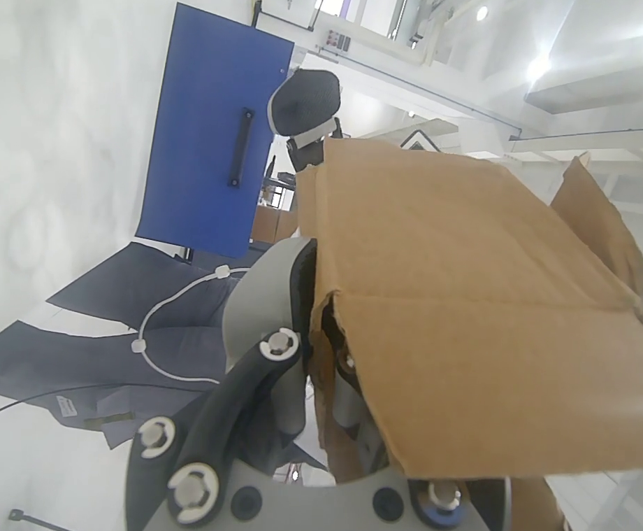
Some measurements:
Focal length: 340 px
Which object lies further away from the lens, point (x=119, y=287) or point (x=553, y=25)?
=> point (x=553, y=25)
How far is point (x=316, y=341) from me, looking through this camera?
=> 96 mm
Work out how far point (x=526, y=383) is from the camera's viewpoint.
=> 69 mm
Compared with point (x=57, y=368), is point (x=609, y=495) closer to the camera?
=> no
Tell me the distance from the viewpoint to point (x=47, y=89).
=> 239 mm
